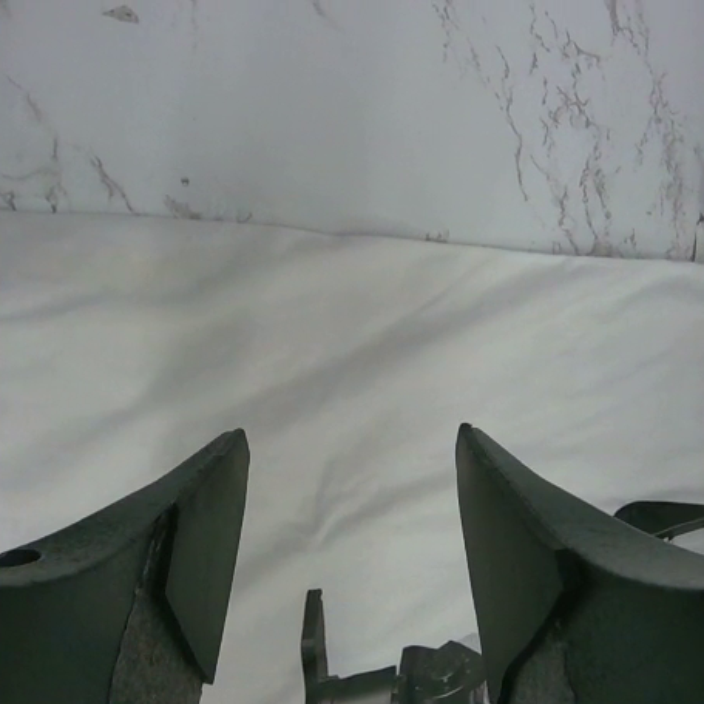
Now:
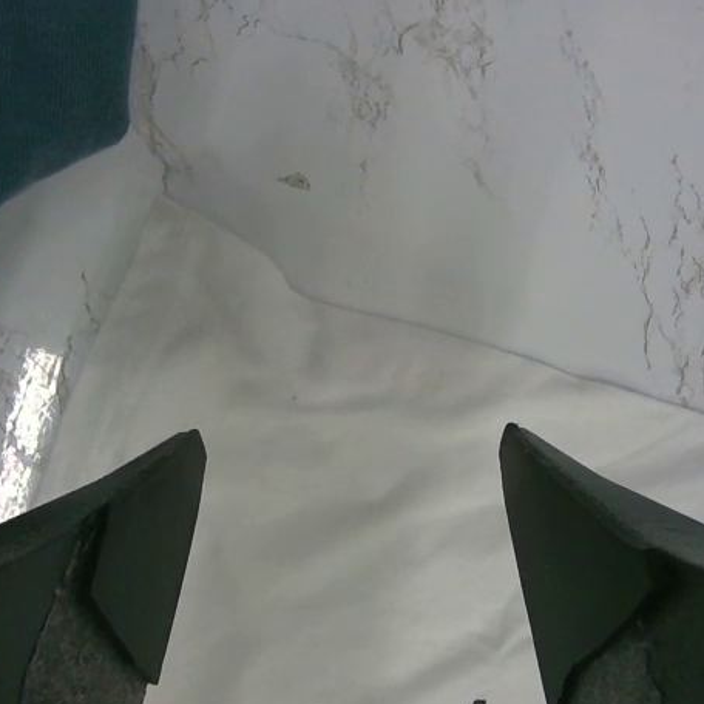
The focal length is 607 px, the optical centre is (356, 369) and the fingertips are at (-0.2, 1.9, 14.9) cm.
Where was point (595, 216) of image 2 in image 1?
[447, 46]
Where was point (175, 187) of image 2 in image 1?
out of view
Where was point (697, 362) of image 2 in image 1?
[576, 192]
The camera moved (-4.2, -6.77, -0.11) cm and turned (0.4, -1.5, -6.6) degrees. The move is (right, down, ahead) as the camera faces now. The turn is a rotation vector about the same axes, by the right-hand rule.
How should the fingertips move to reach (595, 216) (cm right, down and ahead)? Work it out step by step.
Match in image 1: (447, 46)
Lens distortion: small
Without the rotation = (447, 46) rotated by (-0.4, 1.5, 6.6) degrees = (499, 63)
Disparity in y = 63 - 216 = -153 px
Pixels from centre = 63 - 369 = -306 px
Depth = (focal length · move down - pixels from centre · move ahead) / disparity = (607 · (-6.77) - (-306) · (-0.11)) / (-153) = (-4109.39 - 33.66) / (-153) = -4143.05 / (-153) = 27.1 cm
Right of the camera = (x - centre x) · depth / focal length = (595 - 356) · 27.1 / 607 = 10.7 cm
Down from the camera = (y - centre y) · depth / focal length = (216 - 369) · 27.1 / 607 = -6.8 cm
Offset = (right, down, depth) - fingertips = (10.7, -6.8, 27.1) - (-0.2, 1.9, 14.9) = (10.9, -8.7, 12.2) cm
Between the fingers? no
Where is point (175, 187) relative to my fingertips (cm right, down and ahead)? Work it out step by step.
Match in image 1: out of view, so can't triangulate
Depth by eye ≈ 21.0 cm
Right of the camera = (x - centre x) · depth / focal length = (175 - 356) · 21.0 / 607 = -6.3 cm
Down from the camera = (y - centre y) · depth / focal length = (187 - 369) · 21.0 / 607 = -6.3 cm
Offset = (right, down, depth) - fingertips = (-6.3, -6.3, 21.0) - (-0.2, 1.9, 14.9) = (-6.1, -8.2, 6.1) cm
Between the fingers? no
